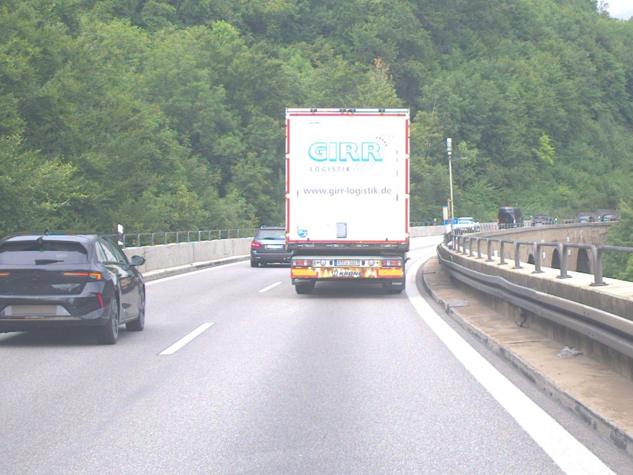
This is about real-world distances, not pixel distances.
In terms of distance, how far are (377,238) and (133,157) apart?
25395 millimetres

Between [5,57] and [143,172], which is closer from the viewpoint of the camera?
[5,57]

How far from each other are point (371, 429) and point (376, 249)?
77.6 ft

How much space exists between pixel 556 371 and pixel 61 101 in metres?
39.7

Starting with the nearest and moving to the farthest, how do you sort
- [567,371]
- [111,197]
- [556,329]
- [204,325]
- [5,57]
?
[567,371], [556,329], [204,325], [5,57], [111,197]

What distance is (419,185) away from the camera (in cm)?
3086

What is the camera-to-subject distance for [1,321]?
17.9m

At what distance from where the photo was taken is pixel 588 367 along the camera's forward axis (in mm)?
14837

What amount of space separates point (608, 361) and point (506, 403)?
2490mm

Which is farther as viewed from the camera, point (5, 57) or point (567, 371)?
point (5, 57)

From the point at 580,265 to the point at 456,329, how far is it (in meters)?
4.75

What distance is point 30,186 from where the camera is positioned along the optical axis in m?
42.8

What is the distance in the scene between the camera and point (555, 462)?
9769mm

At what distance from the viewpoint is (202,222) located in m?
64.7

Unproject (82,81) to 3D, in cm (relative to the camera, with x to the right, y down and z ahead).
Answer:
(-798, -529, 5310)

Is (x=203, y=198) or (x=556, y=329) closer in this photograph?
(x=556, y=329)

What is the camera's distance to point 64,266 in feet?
59.6

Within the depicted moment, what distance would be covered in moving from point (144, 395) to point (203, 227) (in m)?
51.0

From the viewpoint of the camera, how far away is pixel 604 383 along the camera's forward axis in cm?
1342

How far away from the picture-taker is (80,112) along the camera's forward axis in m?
52.9

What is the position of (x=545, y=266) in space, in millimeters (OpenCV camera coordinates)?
(3338, 412, 22582)

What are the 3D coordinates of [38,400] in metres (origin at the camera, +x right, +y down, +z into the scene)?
(-2.37, 1.38, 13.33)

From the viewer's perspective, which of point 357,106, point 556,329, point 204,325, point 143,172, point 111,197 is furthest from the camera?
point 143,172
